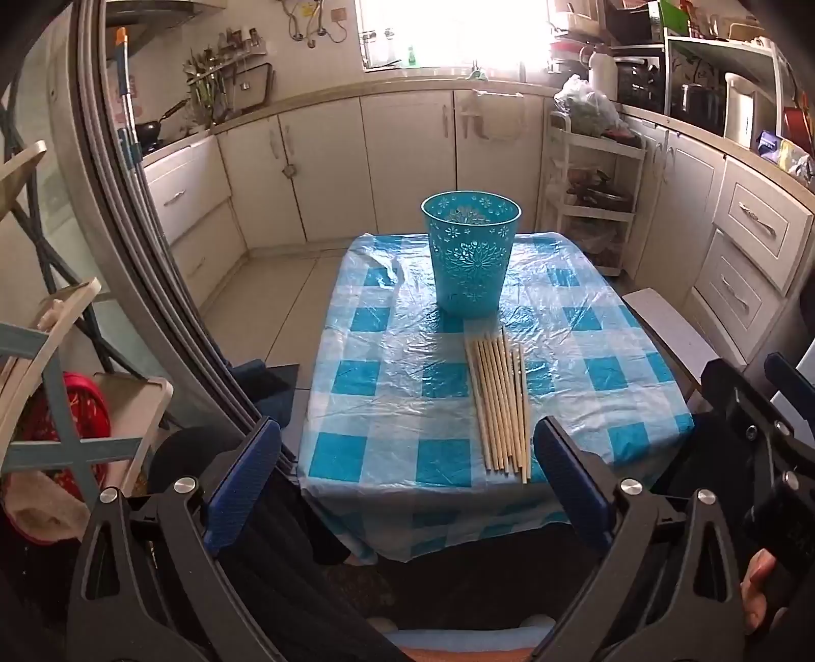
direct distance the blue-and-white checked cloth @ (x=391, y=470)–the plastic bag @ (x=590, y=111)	116 cm.
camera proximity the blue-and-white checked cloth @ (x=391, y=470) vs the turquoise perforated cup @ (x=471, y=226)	The blue-and-white checked cloth.
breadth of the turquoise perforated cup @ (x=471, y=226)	11 cm.
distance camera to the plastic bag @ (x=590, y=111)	72 cm.
